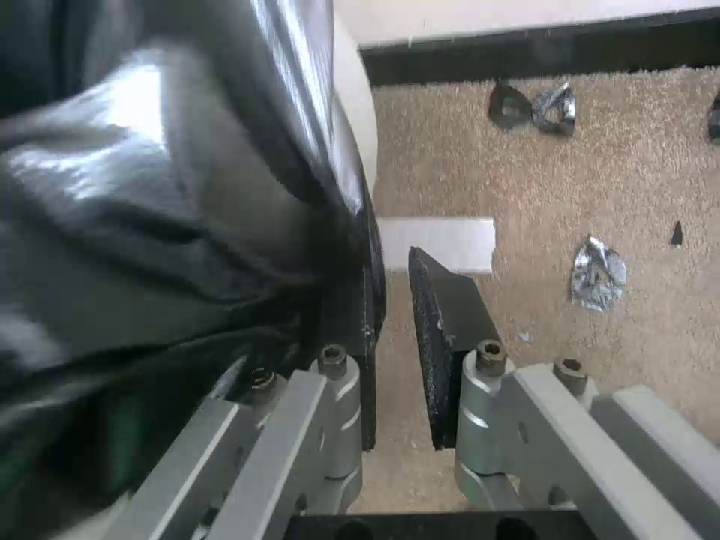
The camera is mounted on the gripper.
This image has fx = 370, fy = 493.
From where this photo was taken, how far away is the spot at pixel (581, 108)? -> 0.432 m
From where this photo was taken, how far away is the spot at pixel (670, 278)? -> 0.366 m
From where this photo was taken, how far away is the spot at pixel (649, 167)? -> 0.397 m
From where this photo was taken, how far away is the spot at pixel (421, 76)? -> 0.488 m
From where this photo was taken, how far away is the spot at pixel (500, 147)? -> 0.446 m
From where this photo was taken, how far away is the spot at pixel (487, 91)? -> 0.470 m
